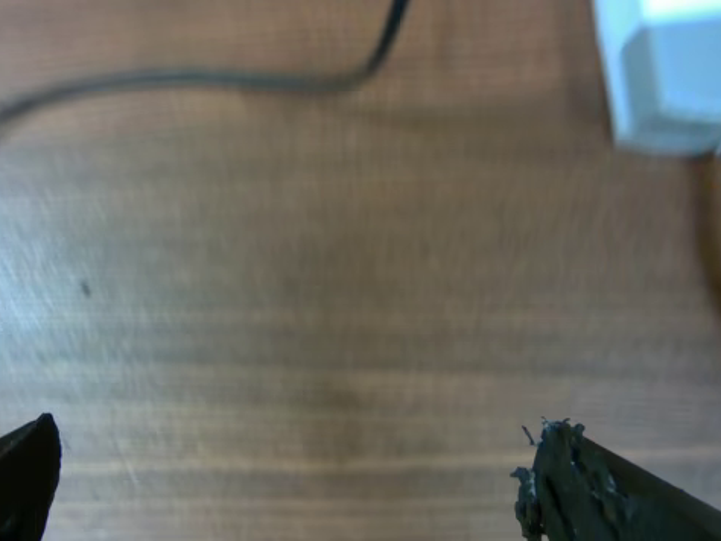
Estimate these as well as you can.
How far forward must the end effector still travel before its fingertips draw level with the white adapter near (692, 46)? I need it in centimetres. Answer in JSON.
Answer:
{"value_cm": 8.4}
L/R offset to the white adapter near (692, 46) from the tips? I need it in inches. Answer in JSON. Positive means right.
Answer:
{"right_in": 4.5}
